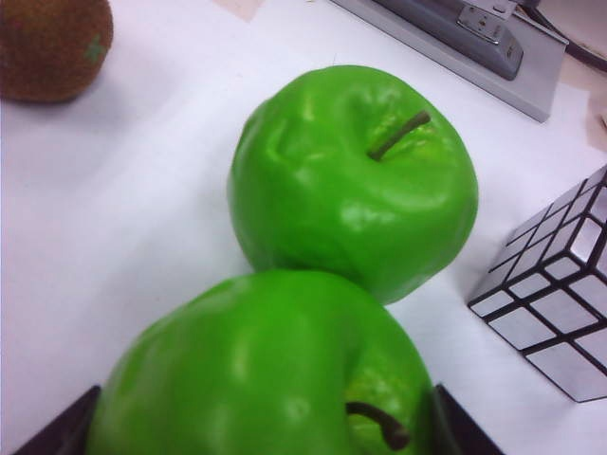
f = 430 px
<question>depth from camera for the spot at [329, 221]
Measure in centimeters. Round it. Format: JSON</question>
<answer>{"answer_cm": 11}</answer>
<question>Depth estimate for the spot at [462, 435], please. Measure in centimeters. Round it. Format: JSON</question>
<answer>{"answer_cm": 8}</answer>
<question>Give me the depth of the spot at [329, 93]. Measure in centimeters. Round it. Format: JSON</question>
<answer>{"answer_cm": 12}</answer>
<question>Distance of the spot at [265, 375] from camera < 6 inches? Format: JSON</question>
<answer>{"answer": true}</answer>
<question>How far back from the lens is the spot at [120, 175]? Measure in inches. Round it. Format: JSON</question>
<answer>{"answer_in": 7}</answer>
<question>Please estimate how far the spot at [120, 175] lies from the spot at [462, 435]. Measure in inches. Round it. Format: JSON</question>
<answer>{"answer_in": 6}</answer>
